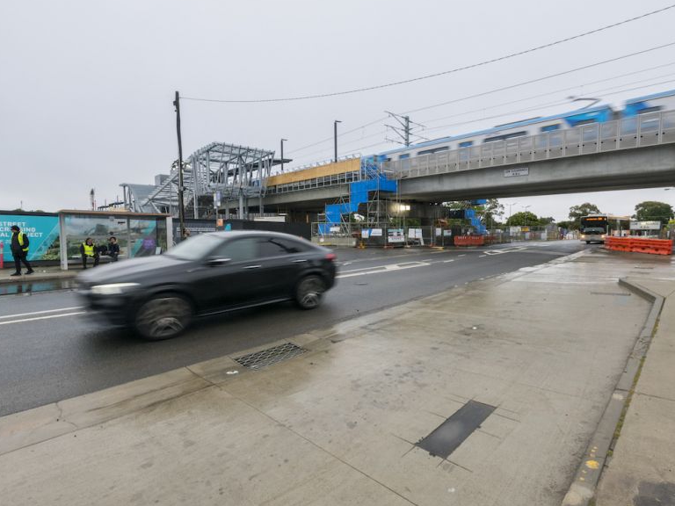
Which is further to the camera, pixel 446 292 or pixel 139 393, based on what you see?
pixel 446 292

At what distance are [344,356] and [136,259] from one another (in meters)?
3.91

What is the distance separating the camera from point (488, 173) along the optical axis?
25278mm

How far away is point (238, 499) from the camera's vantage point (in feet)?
7.29

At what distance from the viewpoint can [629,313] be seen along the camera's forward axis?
619 centimetres

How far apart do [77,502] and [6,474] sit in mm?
707

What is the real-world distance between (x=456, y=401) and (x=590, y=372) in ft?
5.72

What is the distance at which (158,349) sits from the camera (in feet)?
16.8

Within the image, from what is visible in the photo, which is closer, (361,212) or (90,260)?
(90,260)

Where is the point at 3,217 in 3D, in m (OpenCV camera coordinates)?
(-12.37, -1.34, 15.01)

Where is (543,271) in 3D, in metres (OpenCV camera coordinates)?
(7.60, 0.70, 12.73)

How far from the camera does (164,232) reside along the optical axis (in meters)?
17.3

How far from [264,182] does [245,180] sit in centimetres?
254

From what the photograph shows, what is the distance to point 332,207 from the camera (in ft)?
120

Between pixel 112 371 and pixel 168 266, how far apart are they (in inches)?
63.8

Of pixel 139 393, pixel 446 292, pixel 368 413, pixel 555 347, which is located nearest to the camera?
pixel 368 413

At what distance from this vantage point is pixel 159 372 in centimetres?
435

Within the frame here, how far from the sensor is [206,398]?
360cm

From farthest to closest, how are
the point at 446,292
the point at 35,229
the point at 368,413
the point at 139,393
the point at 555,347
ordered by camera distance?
the point at 35,229 → the point at 446,292 → the point at 555,347 → the point at 139,393 → the point at 368,413

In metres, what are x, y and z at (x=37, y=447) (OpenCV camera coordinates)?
(-2.17, 1.42, 2.92)

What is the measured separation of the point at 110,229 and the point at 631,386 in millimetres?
17577

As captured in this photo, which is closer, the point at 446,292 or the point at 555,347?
the point at 555,347

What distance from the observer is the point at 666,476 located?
2.03 m
